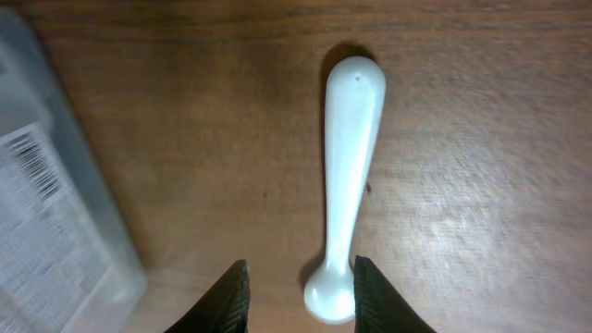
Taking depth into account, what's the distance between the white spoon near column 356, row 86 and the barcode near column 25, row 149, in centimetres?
~12.5 centimetres.

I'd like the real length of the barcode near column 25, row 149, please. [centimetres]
~2.5 centimetres.

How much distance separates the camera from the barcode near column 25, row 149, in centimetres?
~11.1 centimetres.

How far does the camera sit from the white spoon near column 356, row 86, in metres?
~0.109 metres.

